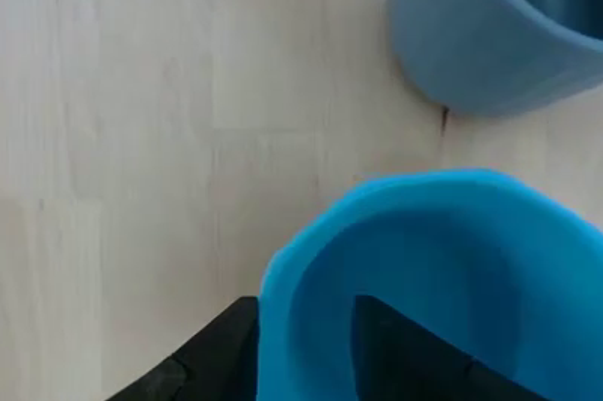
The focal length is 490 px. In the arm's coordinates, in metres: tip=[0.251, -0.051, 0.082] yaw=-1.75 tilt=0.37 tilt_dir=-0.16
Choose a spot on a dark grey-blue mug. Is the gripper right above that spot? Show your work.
Dark grey-blue mug: at (519, 30)
Where the gripper would land: (290, 284)
Offset right in the picture: about 0.054 m
Offset up in the picture: about 0.071 m
Picture right, in the arm's axes = (cos(yaw), sin(yaw)) = (cos(-1.75), sin(-1.75)) = (-0.178, -0.984)
Picture up, in the arm's axes = (-sin(yaw), cos(yaw)) = (0.984, -0.178)
Move = offset right * picture right + offset up * picture up = 0.054 * (-0.178, -0.984) + 0.071 * (0.984, -0.178) = (0.060, -0.066) m
Goal = tip + move = (0.251, -0.051) + (0.060, -0.066) = (0.311, -0.117) m
Distance to move = sqrt(0.060^2 + (-0.066)^2) = 0.089 m
Lined up (within 0.02 m)? 0.089 >= 0.02, so no
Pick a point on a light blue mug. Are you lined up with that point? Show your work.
Light blue mug: at (451, 243)
Where the gripper would land: (290, 284)
Offset right in the picture: about 0.051 m
Offset up in the picture: about 0.017 m
Picture right, in the arm's axes = (cos(yaw), sin(yaw)) = (cos(-1.75), sin(-1.75)) = (-0.178, -0.984)
Picture up, in the arm's axes = (-sin(yaw), cos(yaw)) = (0.984, -0.178)
Move = offset right * picture right + offset up * picture up = 0.051 * (-0.178, -0.984) + 0.017 * (0.984, -0.178) = (0.008, -0.053) m
Goal = tip + move = (0.251, -0.051) + (0.008, -0.053) = (0.259, -0.104) m
Distance to move = sqrt(0.008^2 + (-0.053)^2) = 0.054 m
Lined up (within 0.02 m)? 0.054 >= 0.02, so no
